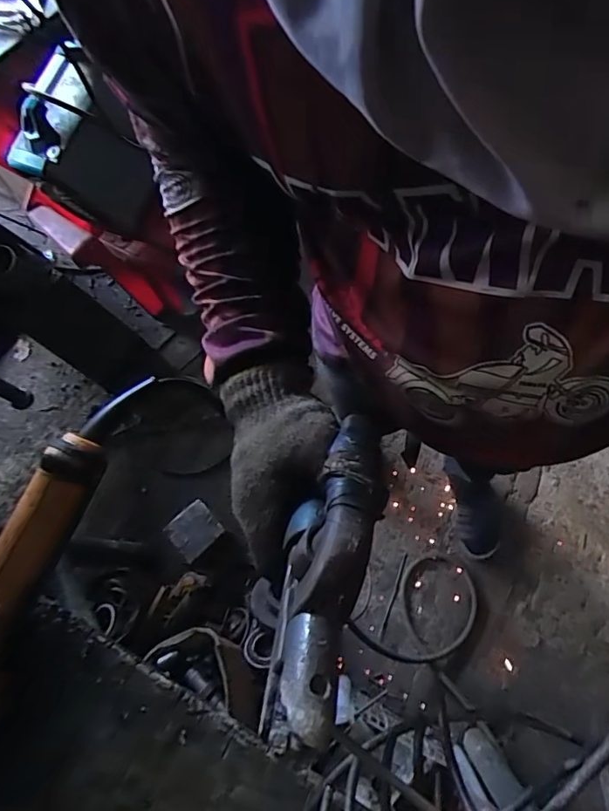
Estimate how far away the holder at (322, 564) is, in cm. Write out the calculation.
Edges: (357, 415), (282, 753)
Physical size ≈ 18.5 cm
Size in the image = √((357 - 282)² + (753 - 415)²) = 346 px
Focal length ≈ 500 px
Depth = focal length · physical size / size in the image = 500 · 18.5 / 346 = 26.7 cm
